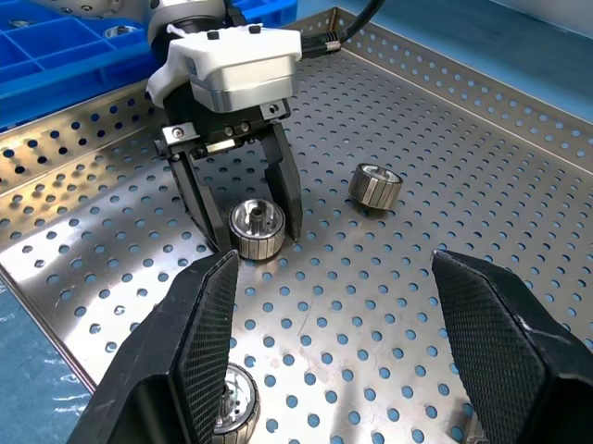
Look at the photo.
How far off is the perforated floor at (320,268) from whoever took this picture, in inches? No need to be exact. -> Its depth is about 9in.
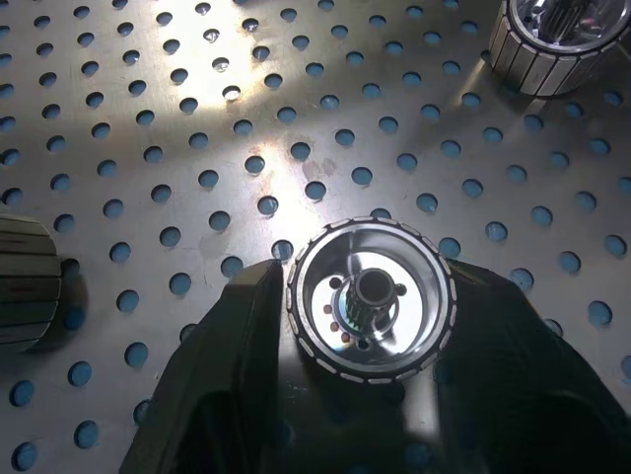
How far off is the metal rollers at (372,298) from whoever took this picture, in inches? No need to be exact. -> Its depth is about 4in.
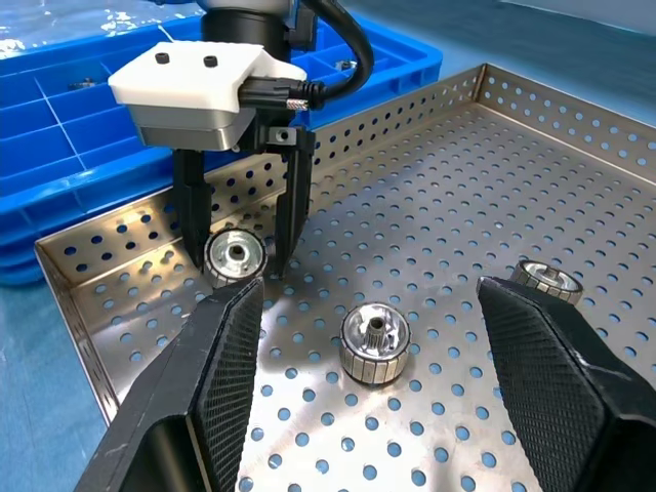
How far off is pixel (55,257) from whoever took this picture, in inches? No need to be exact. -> Its depth is about 9in.
